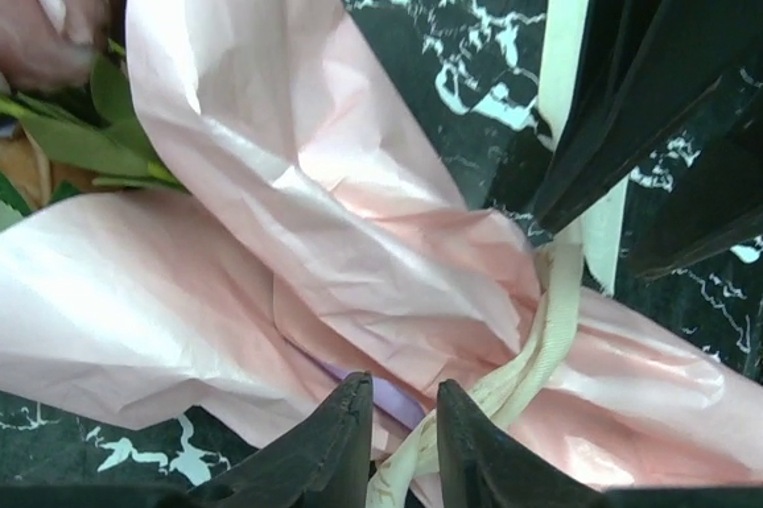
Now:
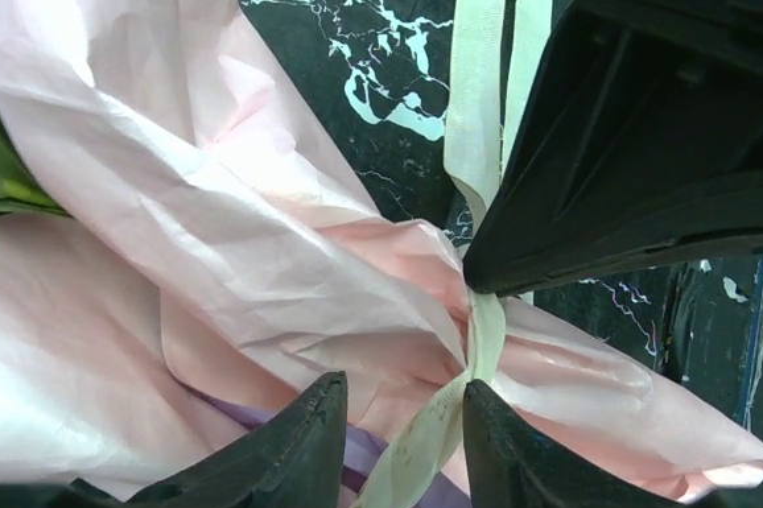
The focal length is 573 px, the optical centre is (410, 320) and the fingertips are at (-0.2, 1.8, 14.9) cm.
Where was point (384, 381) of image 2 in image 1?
[450, 357]
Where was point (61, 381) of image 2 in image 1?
[190, 311]
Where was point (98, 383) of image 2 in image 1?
[217, 316]
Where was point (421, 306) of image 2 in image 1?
[475, 297]
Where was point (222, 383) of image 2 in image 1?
[309, 338]
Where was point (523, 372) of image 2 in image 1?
[587, 360]
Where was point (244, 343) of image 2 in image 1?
[323, 313]
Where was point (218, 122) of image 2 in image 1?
[316, 121]
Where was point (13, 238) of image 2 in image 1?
[155, 204]
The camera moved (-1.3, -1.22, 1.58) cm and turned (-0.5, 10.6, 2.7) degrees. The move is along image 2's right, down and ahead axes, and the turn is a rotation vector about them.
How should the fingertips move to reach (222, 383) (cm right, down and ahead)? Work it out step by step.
In image 1: (309, 338)
Lens distortion: small
With the camera's turn undone = (309, 338) rotated by (0.5, -10.6, -2.7) degrees = (196, 341)
Parallax in y = 341 - 383 = -42 px
Pixels from centre = 341 - 320 = 21 px
Depth = (focal length × move down - pixels from centre × move ahead) / parallax = (573 × (-1.22) - 21 × 1.58) / (-42) = (-699.06 - 33.18) / (-42) = -732.24 / (-42) = 17.4 cm
Right of the camera = (x - centre x) × depth / focal length = (222 - 410) × 17.4 / 573 = -5.7 cm
Down from the camera = (y - centre y) × depth / focal length = (383 - 320) × 17.4 / 573 = 1.9 cm
From the fingertips = (right, down, depth) - fingertips = (-5.7, 1.9, 17.4) - (-0.2, 1.8, 14.9) = (-5.5, 0.1, 2.5) cm
Is that point where the fingertips would close? no
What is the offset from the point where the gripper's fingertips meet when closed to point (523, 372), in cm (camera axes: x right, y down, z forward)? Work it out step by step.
In image 1: (587, 360)
Lens distortion: small
With the camera's turn undone = (587, 360) rotated by (0.5, -10.6, -2.7) degrees = (477, 348)
Parallax in x = 477 - 523 = -46 px
Pixels from centre = 477 - 410 = 67 px
Depth = (focal length × move right - pixels from centre × move ahead) / parallax = (573 × (-1.3) - 67 × 1.58) / (-46) = (-744.9 - 105.86) / (-46) = -850.76 / (-46) = 18.5 cm
Right of the camera = (x - centre x) × depth / focal length = (523 - 410) × 18.5 / 573 = 3.6 cm
Down from the camera = (y - centre y) × depth / focal length = (372 - 320) × 18.5 / 573 = 1.7 cm
From the fingertips = (right, down, depth) - fingertips = (3.6, 1.7, 18.5) - (-0.2, 1.8, 14.9) = (3.8, -0.1, 3.6) cm
Is that point where the fingertips would close? no
